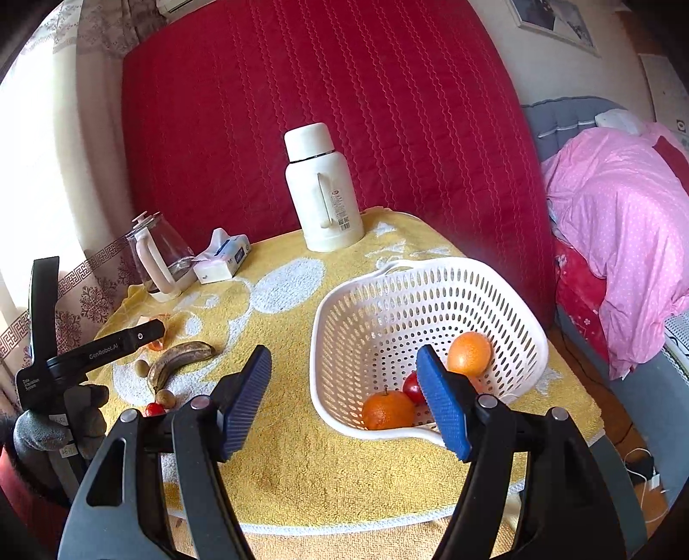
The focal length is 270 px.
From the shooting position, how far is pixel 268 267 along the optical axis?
0.52m

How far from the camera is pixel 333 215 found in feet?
1.55

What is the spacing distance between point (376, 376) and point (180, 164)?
107.4 cm

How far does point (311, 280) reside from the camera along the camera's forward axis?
42.0 cm

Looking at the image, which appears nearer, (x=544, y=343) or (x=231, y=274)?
(x=544, y=343)

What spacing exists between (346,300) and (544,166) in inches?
52.71

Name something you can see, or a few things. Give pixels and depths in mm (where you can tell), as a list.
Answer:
- pink-covered bed [620, 241]
- white basket [431, 276]: 255 mm
- red fruit [412, 387]

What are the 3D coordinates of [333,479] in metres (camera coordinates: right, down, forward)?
(-0.005, 0.149, 0.161)

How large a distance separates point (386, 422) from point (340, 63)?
108.7 cm

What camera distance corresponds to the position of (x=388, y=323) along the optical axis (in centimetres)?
26.9

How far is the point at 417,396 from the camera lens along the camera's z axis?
0.19 meters

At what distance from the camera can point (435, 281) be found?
25.4cm

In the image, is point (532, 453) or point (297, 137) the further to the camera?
point (297, 137)

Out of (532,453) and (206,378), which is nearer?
(532,453)

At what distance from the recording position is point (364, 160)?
2.790 ft

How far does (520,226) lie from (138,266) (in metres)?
1.25

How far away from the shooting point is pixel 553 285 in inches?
35.82

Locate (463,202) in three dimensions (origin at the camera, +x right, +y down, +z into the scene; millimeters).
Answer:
(443, -290, 856)
